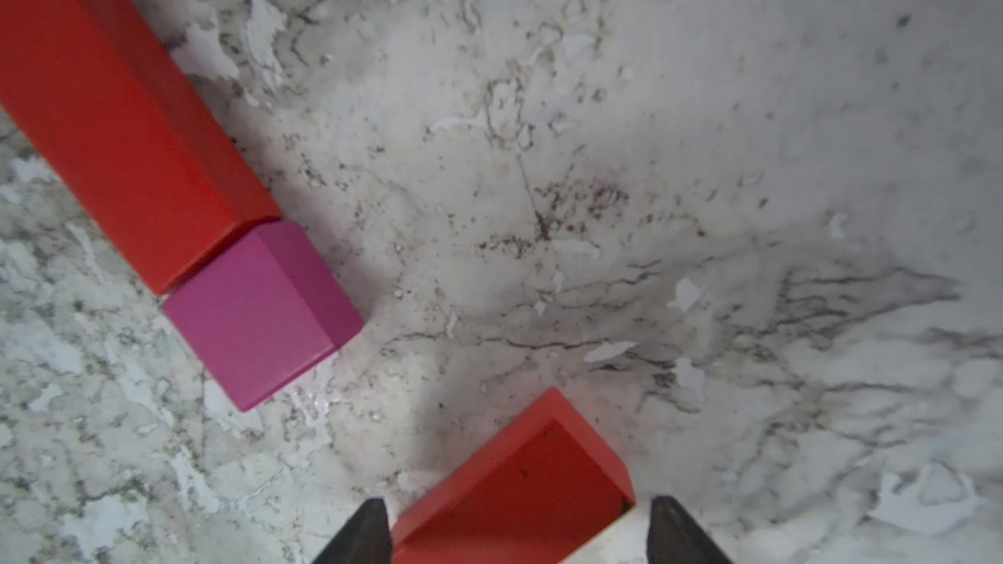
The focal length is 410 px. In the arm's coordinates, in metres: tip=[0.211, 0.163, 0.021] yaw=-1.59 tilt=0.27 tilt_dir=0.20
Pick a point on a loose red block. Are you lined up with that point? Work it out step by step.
Loose red block: pixel (490, 562)
Spot straight below the gripper: (510, 520)
Gap right in the picture ≈ -0.005 m
Gap up in the picture ≈ -0.012 m
Picture right, in the arm's axes = (cos(yaw), sin(yaw)) = (cos(-1.59), sin(-1.59)) = (-0.019, -1.000)
Picture up, in the arm's axes = (-sin(yaw), cos(yaw)) = (1.000, -0.019)
Move = gap right × picture right + gap up × picture up = -0.005 × (-0.019, -1.000) + (-0.012) × (1.000, -0.019) = (-0.012, 0.005) m
Goal = tip + move = (0.211, 0.163) + (-0.012, 0.005) = (0.199, 0.168) m
Distance to move = √((-0.012)² + 0.005²) = 0.013 m
Lined up (within 0.02 m)? 0.013 < 0.02, so yes
